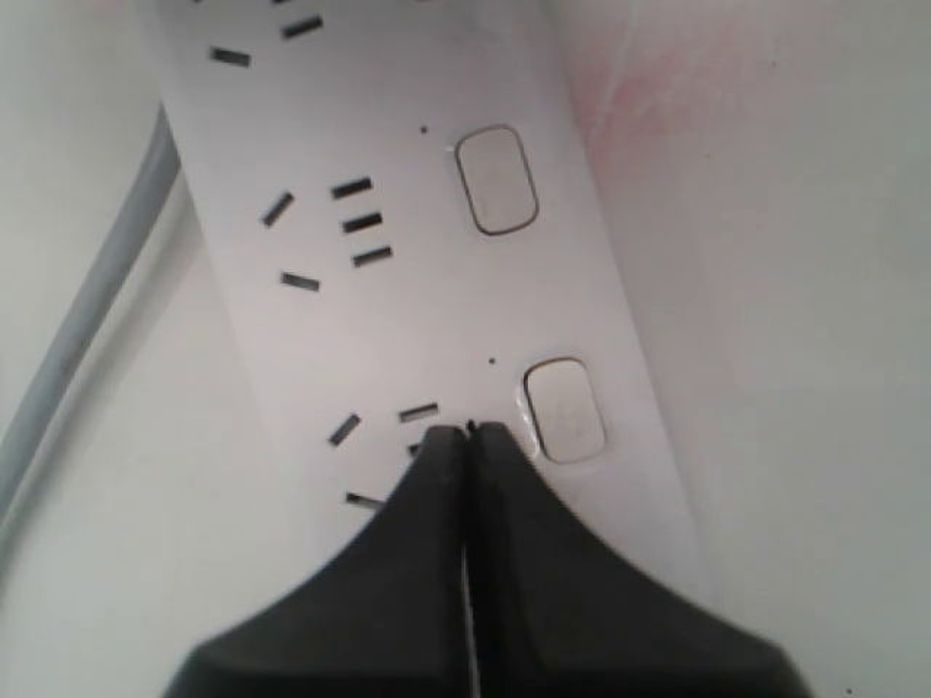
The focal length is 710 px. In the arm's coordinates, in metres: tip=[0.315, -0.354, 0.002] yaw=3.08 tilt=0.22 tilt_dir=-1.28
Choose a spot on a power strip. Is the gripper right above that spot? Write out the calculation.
Power strip: at (392, 115)
Where the gripper would land: (481, 453)
Offset right in the image ≈ -0.014 m
Offset up in the image ≈ 0.063 m
Image right, in the arm's axes = (cos(yaw), sin(yaw)) = (cos(3.08), sin(3.08)) = (-0.998, 0.062)
Image up, in the arm's axes = (-sin(yaw), cos(yaw)) = (-0.062, -0.998)
Move = offset right · image right + offset up · image up = -0.014 · (-0.998, 0.062) + 0.063 · (-0.062, -0.998) = (0.010, -0.064) m
New position = tip + move = (0.315, -0.354) + (0.010, -0.064) = (0.325, -0.418) m
Distance to move = √(0.010² + (-0.064)²) = 0.065 m
Lined up (within 0.02 m)? 0.065 ≥ 0.02, so no
